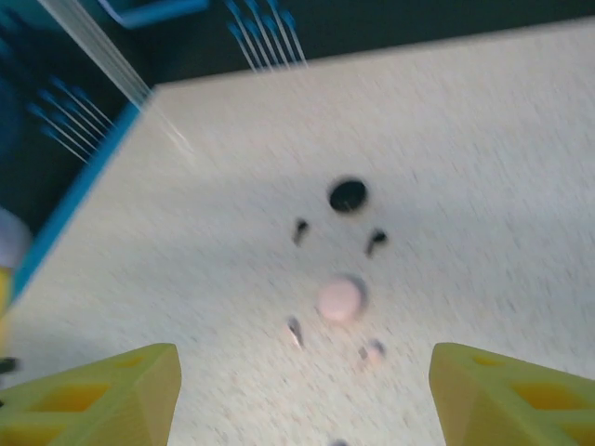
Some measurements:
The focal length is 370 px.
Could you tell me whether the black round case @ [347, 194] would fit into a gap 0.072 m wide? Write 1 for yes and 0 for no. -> 1
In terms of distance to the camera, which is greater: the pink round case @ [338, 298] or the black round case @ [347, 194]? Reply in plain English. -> Checking the pink round case @ [338, 298] against the black round case @ [347, 194], the farther from the camera turns out to be the black round case.
